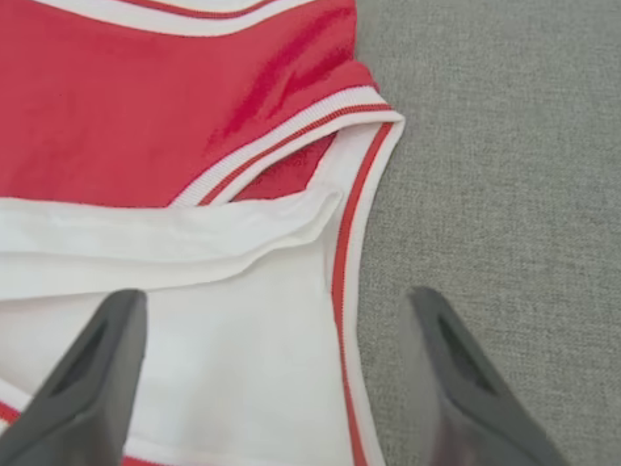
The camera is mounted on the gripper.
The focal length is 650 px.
Q: In the actual world, the spot at pixel (112, 181) is how far from the spot at pixel (380, 139), in inches?
A: 3.4in
Q: What's the z-distance of the spot at pixel (38, 338) from the camera, in inches?
A: 6.5in
Q: How far is it from the spot at pixel (219, 181) over to the spot at pixel (535, 101), in inches?
A: 4.5in
Q: Estimate depth: the spot at pixel (219, 181). Give it in inches.
A: 7.9in
Q: In the actual world, the spot at pixel (92, 251) is how far from the spot at pixel (590, 458), in inches?
A: 5.3in
Q: Is the spot at pixel (380, 139) nearer than 20in to the camera or not?
A: yep
Q: Depth estimate for the spot at pixel (535, 101), please. Give it in inches.
A: 9.1in
